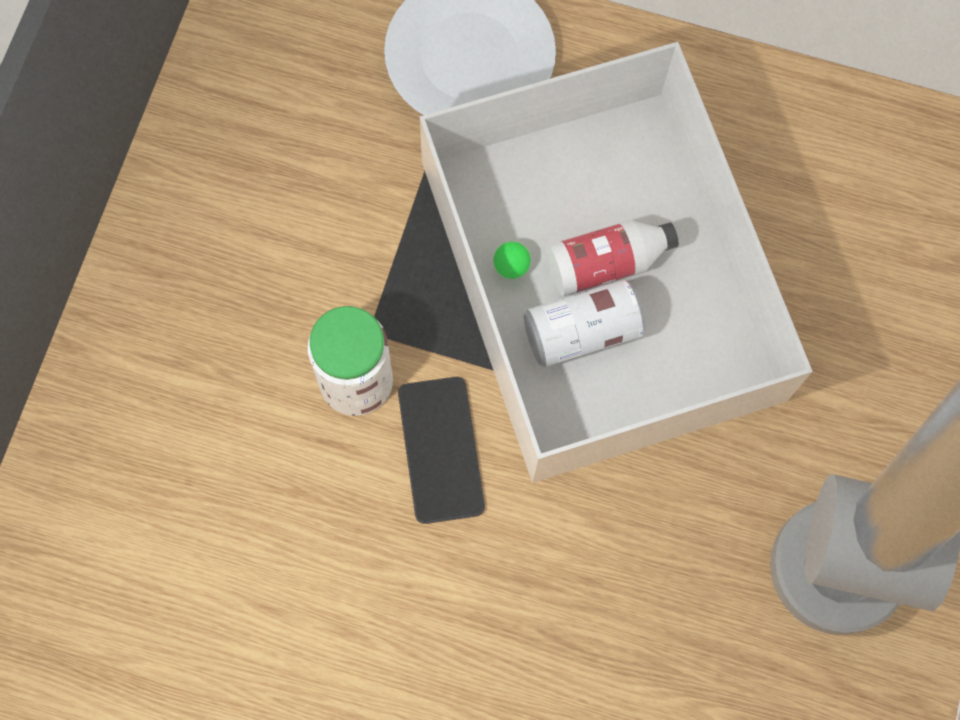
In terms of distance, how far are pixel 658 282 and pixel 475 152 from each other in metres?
0.263

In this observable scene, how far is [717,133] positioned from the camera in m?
1.700

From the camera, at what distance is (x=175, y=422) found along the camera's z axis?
5.215 feet

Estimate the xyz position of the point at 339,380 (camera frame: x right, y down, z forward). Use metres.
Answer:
(-0.143, 0.021, 1.465)

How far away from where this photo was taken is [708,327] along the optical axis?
162.8 centimetres

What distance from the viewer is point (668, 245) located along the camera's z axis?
1615 millimetres

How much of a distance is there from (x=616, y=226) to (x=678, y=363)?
0.168 m

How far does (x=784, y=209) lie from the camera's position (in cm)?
167.3

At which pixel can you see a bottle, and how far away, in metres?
[607, 254], 1.588 metres

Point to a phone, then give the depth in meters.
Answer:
[441,450], 1.577 meters

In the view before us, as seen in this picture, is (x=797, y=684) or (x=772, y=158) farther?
(x=772, y=158)

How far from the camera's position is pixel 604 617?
1536 mm

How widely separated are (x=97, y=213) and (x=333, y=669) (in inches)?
22.84

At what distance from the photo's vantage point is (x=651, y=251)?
5.252ft

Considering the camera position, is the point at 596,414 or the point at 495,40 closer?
the point at 596,414

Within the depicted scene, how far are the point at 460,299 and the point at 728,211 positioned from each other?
1.031 ft

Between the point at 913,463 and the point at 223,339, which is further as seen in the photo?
the point at 223,339

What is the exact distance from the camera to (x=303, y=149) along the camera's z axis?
5.529ft

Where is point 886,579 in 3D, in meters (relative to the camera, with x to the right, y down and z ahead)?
(0.379, 0.205, 1.345)
